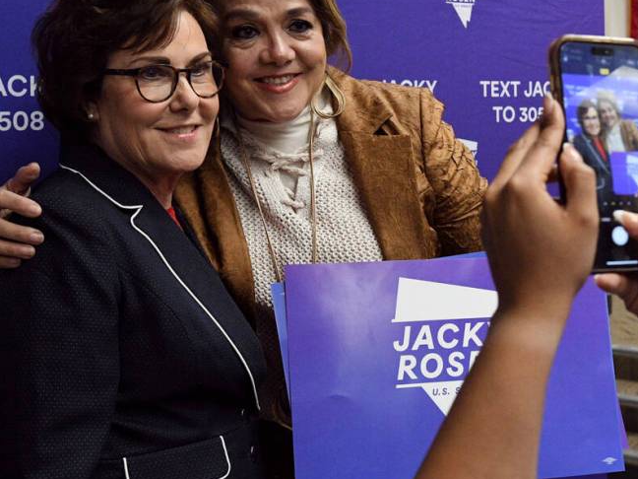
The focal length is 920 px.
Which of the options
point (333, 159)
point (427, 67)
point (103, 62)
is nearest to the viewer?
point (103, 62)

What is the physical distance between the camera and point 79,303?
1.41 metres

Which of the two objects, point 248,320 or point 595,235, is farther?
point 248,320

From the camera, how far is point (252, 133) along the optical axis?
187 centimetres

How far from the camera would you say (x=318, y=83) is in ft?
6.13

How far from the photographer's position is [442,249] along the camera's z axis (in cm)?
200

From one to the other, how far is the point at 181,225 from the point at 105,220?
0.26 metres

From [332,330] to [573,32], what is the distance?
1.58m

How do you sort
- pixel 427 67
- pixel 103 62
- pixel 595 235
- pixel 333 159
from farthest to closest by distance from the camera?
1. pixel 427 67
2. pixel 333 159
3. pixel 103 62
4. pixel 595 235

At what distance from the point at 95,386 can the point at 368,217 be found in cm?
68

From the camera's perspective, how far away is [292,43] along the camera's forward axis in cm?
180

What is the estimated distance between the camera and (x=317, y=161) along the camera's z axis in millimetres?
1875

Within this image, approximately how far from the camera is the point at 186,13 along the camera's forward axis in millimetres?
1641

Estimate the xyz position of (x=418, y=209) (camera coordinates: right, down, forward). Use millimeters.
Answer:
(201, -61, 1855)

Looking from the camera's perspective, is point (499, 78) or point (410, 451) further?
point (499, 78)

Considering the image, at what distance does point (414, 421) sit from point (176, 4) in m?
0.87

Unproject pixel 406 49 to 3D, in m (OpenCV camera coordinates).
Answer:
(0.24, -0.52, 2.53)

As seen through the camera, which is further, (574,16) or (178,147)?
(574,16)

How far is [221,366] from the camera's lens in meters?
1.52

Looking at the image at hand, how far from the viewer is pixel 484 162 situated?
2.69 metres

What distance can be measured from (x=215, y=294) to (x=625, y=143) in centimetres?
77

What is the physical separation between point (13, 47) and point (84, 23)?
44 centimetres

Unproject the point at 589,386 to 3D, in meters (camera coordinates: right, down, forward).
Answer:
(0.54, 0.29, 1.83)
